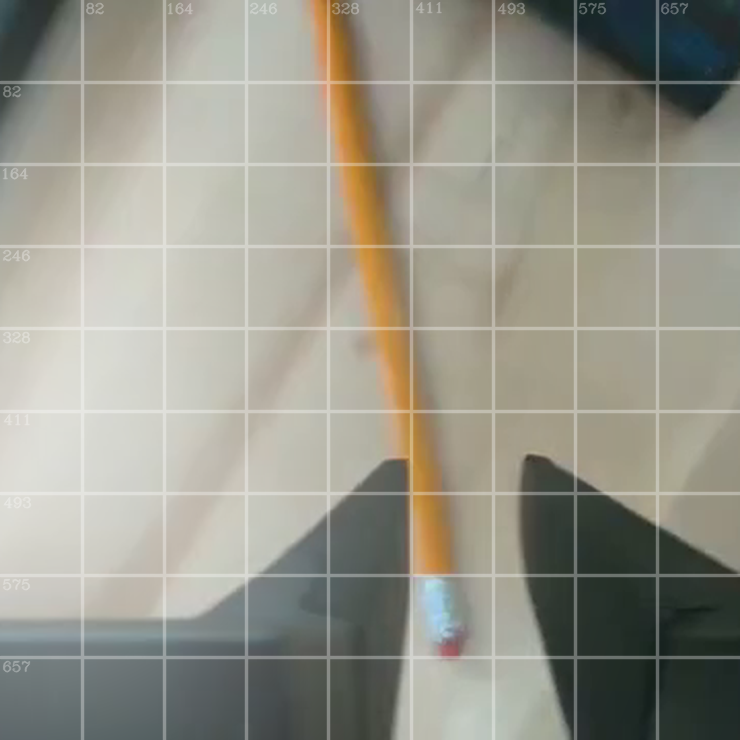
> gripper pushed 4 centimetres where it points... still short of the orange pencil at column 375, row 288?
yep
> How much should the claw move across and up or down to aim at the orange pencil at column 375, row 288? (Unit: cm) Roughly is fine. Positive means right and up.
-2, 2
